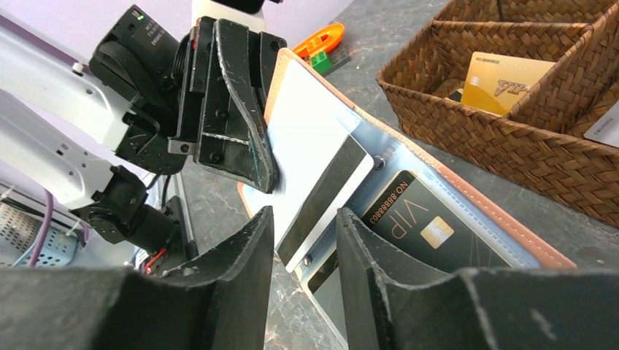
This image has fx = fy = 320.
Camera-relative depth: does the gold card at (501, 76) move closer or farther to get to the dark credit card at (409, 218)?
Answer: Closer
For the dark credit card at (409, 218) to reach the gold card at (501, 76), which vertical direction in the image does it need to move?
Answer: Up
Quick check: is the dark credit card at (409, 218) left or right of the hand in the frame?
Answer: Right
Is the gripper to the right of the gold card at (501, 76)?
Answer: No
